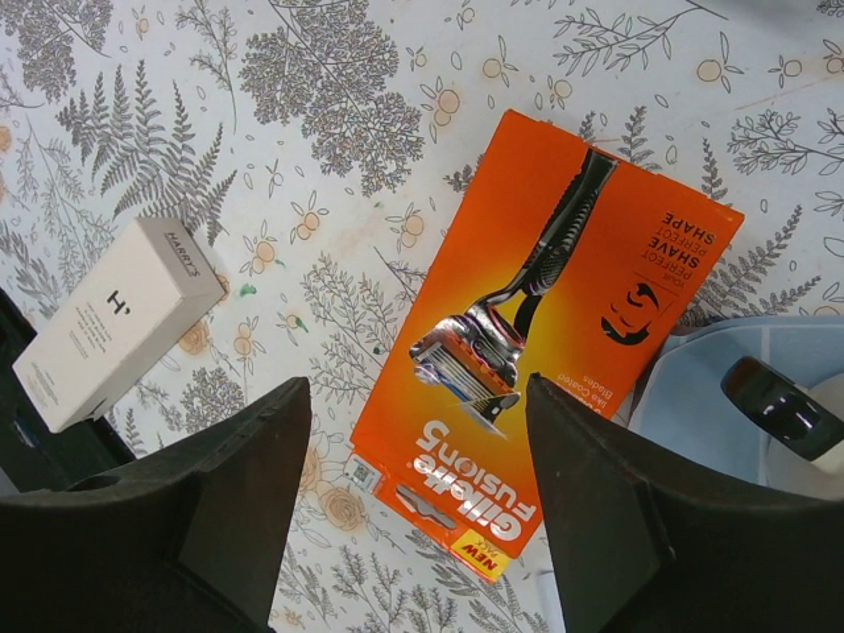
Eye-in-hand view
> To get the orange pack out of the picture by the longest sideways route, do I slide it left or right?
Left
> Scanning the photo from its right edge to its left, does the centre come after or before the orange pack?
After
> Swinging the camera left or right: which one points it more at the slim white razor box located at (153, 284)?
Left
